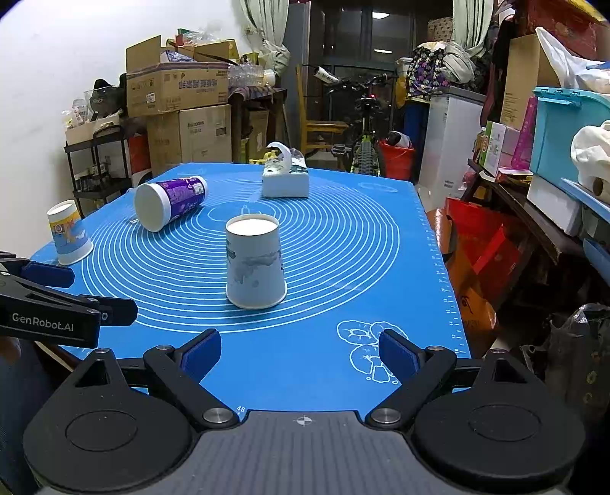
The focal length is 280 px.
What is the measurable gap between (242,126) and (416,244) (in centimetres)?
143.5

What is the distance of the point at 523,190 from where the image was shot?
2.462 feet

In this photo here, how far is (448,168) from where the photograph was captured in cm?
140.1

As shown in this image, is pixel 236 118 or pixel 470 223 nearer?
pixel 470 223

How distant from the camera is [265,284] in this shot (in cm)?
27.4

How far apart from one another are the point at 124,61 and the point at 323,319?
1.727 meters

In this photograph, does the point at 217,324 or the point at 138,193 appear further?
the point at 138,193

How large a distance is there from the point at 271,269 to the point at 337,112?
3336 mm

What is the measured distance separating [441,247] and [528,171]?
0.509 metres

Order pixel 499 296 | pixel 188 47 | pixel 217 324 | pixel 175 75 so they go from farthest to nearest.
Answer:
pixel 188 47
pixel 175 75
pixel 499 296
pixel 217 324

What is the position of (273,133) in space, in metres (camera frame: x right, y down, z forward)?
(-0.247, -1.029, 2.009)

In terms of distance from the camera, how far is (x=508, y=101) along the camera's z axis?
79.7cm

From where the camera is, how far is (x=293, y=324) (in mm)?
270

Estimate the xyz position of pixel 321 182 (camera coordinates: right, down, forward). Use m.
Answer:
(0.039, -0.199, 0.642)

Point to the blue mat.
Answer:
(241, 408)

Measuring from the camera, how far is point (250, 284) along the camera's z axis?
0.271 metres

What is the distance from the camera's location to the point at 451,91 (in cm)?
115.5

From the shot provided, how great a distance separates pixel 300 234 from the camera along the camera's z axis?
16.66 inches
